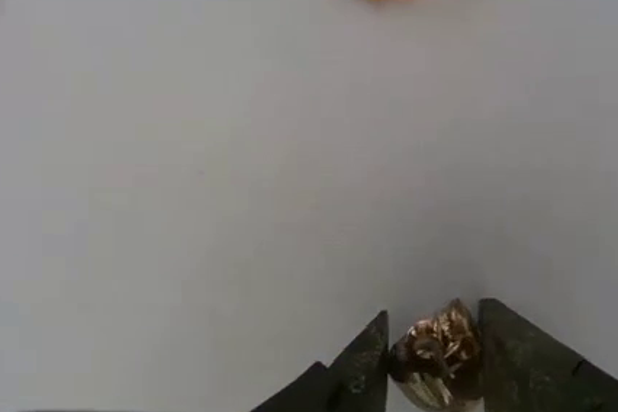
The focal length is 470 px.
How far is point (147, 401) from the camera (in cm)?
11.9
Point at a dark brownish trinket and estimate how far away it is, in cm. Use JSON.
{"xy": [438, 351], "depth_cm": 10.1}
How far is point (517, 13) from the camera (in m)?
0.106
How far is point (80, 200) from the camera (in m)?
0.120
